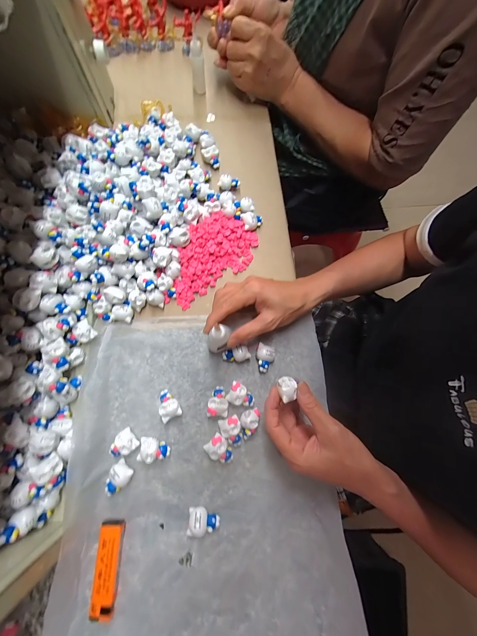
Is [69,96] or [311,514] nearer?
[311,514]

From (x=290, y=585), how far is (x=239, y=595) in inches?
2.20

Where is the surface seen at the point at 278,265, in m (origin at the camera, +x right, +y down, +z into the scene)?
(0.061, -0.079, 0.371)

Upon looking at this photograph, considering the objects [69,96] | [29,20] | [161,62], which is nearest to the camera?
[29,20]

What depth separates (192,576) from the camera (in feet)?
0.853

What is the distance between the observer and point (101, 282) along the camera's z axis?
12.46 inches

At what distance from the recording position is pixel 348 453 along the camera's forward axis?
230 mm

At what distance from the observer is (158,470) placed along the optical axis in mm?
295

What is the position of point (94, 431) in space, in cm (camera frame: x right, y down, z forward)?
(-16.9, 13.3, 28.8)

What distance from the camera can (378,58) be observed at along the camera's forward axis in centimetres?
31.6

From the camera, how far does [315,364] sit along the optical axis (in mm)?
333

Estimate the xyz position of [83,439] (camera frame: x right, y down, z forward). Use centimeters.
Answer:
(-17.5, 13.7, 27.7)

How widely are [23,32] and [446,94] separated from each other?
509 mm

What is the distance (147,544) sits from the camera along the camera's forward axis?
0.885 feet

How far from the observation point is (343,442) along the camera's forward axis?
0.767 feet

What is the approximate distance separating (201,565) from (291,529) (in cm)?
10.4

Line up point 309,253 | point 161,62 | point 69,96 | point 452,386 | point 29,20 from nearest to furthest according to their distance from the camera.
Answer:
point 452,386 < point 29,20 < point 69,96 < point 161,62 < point 309,253

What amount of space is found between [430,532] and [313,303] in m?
0.252

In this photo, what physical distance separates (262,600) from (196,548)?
0.088 meters

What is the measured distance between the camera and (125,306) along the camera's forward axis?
32.5 cm

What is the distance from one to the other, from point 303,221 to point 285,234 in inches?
10.16

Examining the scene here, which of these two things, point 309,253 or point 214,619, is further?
point 309,253
